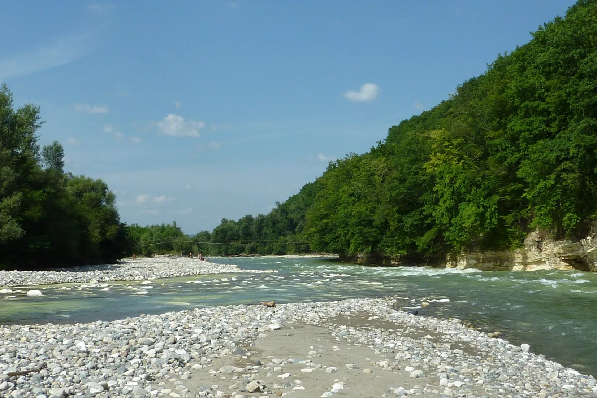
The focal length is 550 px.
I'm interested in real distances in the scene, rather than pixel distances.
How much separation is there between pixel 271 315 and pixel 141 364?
7.18m

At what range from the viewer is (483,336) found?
13214mm

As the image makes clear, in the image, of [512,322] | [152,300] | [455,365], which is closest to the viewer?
[455,365]

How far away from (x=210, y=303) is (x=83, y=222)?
5161 cm

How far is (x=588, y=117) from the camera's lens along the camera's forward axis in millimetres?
33366

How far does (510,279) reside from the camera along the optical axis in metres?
30.9

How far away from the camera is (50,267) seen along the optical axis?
5613 cm

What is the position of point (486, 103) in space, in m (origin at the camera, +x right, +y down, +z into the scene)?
(15.28, -7.80, 43.66)

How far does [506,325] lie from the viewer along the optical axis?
15.2m

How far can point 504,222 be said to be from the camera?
139 ft

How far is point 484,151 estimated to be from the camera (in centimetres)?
4497

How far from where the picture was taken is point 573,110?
35.0 meters

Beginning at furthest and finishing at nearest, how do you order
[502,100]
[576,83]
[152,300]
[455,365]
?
[502,100]
[576,83]
[152,300]
[455,365]

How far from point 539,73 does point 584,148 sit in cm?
758

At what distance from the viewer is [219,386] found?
8.07 metres

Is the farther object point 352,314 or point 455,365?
point 352,314

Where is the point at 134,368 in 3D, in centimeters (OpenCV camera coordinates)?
(-257, 265, 892)

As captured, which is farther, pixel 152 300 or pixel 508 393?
pixel 152 300

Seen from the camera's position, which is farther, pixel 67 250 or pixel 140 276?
pixel 67 250

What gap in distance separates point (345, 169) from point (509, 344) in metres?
64.3

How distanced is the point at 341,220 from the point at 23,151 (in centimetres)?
3278

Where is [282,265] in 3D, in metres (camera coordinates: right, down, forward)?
(-1.74, 7.68, 65.03)

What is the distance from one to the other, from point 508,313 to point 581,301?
4.15m
